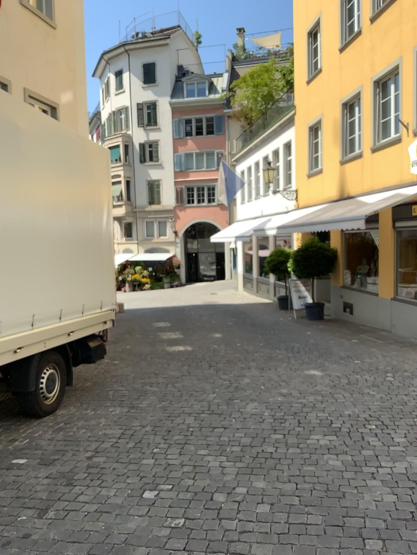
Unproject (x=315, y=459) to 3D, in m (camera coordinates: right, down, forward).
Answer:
(0.79, 1.37, 3.48)

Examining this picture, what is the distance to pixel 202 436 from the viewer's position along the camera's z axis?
4.08 m

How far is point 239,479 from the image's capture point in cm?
320

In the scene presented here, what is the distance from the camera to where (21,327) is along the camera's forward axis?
4.34m

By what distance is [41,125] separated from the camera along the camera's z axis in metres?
4.76

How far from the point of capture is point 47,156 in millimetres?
4887

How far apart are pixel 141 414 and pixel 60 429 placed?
31.4 inches

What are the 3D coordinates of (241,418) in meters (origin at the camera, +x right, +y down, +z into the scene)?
(0.31, 1.38, 4.51)

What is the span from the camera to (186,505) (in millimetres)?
2875

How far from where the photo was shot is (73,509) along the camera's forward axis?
2916 mm

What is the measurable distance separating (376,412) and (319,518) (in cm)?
216

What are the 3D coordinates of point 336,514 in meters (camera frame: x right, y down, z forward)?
(0.74, 1.38, 2.70)

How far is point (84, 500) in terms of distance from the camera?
9.90ft

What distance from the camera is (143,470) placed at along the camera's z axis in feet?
11.2

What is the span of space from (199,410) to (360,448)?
5.71 ft
